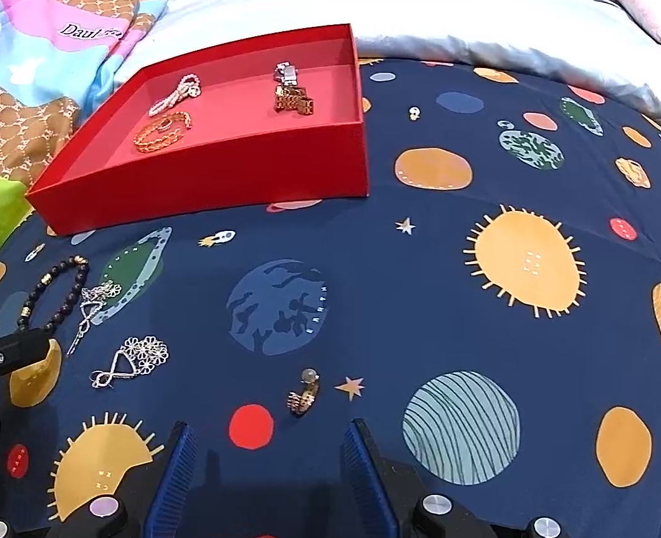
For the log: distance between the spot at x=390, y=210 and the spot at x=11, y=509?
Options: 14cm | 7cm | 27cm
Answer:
27cm
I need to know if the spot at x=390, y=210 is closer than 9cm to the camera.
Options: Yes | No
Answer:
No
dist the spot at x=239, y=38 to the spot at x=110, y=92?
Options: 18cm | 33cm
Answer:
18cm
